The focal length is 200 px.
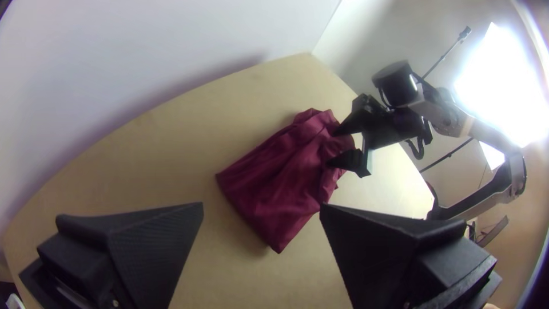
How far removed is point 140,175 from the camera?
1.046 ft

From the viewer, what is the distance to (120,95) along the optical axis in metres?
0.390

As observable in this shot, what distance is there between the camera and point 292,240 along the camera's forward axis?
1.130 ft

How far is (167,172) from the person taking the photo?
0.337 meters

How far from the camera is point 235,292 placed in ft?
0.903

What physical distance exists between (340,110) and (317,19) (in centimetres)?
49.9

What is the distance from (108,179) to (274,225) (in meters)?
0.323

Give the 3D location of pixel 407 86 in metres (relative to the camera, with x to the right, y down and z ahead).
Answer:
(0.209, -0.103, 0.209)

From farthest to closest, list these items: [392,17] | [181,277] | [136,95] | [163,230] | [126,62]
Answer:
[392,17] → [136,95] → [126,62] → [181,277] → [163,230]

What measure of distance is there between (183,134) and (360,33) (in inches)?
57.57

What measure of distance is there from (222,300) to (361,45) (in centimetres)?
190.3

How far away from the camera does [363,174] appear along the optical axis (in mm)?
299

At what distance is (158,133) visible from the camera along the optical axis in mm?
365

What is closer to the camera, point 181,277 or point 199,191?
point 181,277

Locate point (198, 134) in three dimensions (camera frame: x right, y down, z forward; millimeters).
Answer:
(-128, -48, 389)

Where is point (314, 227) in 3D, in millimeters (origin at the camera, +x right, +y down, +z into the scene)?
(107, 138, 366)

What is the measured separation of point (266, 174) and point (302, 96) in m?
0.278

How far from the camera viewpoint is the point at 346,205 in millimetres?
409

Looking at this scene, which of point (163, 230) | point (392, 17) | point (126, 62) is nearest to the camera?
point (163, 230)

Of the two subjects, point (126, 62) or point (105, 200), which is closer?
point (105, 200)

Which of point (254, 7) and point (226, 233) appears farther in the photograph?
point (254, 7)

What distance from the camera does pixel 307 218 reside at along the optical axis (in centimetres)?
35.1

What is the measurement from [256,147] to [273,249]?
0.208m
